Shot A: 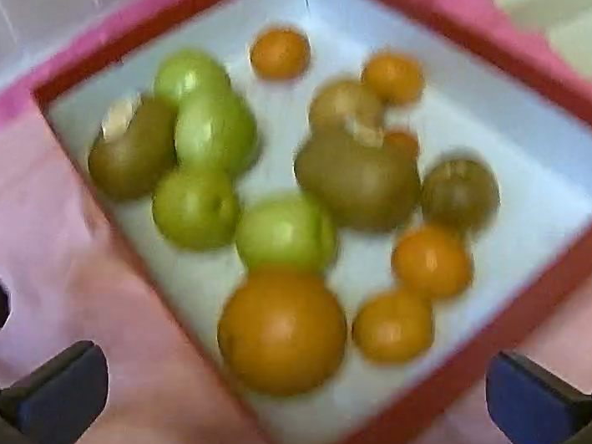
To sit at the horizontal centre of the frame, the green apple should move right.
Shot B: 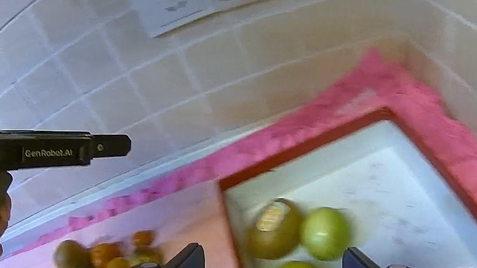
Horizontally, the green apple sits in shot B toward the right.
